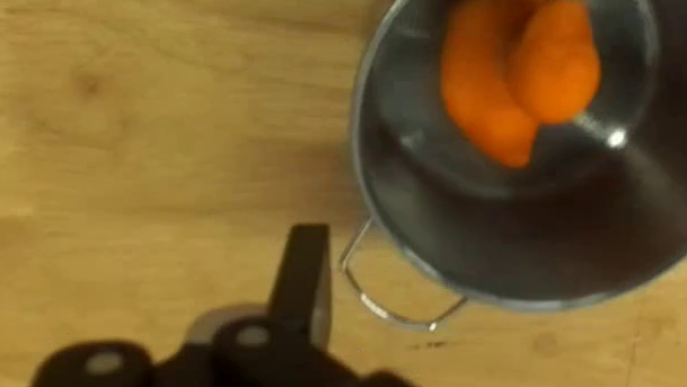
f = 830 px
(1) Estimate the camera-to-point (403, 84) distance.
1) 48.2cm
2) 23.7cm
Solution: 2) 23.7cm
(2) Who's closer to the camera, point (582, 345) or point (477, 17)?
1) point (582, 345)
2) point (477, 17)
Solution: 2) point (477, 17)
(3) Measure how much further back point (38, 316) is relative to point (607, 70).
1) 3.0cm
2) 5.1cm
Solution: 2) 5.1cm
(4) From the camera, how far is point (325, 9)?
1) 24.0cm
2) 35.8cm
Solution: 1) 24.0cm
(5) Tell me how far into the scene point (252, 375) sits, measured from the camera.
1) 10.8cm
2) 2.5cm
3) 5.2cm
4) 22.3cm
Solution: 1) 10.8cm
